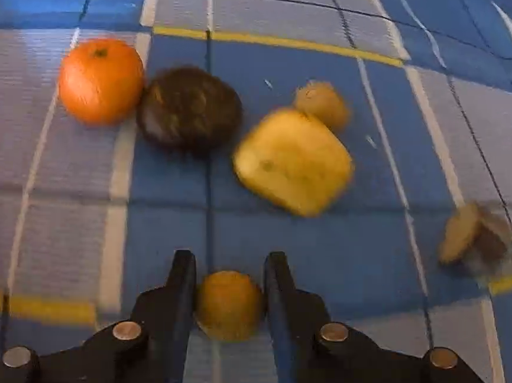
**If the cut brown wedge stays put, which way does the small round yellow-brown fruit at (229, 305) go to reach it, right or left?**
right

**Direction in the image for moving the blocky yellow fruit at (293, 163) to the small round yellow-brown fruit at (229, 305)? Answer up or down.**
down

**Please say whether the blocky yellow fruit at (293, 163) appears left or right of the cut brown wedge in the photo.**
left

